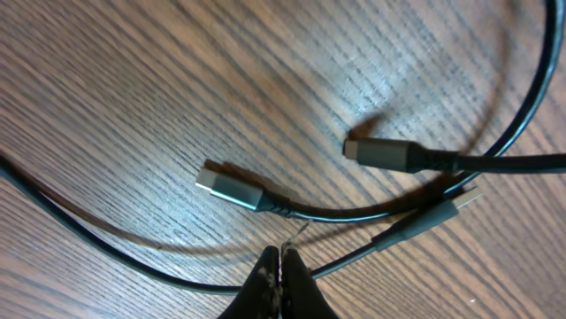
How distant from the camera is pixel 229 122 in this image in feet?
0.383

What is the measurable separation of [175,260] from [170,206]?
31 mm

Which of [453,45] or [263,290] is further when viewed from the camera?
[453,45]

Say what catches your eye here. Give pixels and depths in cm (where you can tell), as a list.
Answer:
- thin cable (130, 260)
- slim plug (442, 211): 12.5 cm

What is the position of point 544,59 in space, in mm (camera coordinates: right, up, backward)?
(99, 38, -108)

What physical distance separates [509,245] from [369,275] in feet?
0.239

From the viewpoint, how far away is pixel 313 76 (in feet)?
0.363

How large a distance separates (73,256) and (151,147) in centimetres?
7.4

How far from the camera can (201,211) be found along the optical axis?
132mm

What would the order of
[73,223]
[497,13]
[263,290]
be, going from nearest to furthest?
[263,290] → [497,13] → [73,223]

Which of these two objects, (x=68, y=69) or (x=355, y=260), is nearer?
(x=68, y=69)

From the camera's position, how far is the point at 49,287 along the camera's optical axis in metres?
0.146

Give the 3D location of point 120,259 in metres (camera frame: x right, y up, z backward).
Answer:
(-0.078, -0.047, -0.136)

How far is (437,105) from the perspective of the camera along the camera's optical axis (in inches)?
4.58

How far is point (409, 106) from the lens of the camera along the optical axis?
11.6 centimetres

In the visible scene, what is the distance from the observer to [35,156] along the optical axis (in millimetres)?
120

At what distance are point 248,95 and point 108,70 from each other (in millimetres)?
53

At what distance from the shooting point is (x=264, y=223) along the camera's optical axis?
13.5 cm
